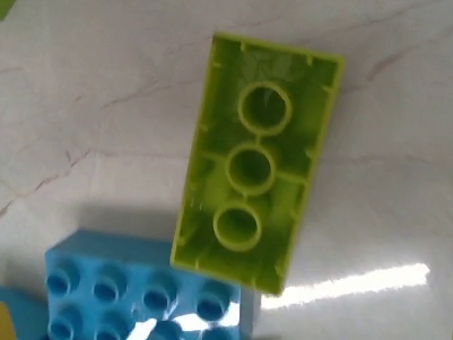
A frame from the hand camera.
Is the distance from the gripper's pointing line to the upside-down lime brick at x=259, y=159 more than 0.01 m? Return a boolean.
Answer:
true
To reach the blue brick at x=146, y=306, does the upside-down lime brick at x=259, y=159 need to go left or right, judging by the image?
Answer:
left
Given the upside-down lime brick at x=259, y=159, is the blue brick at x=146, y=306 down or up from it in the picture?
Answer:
down
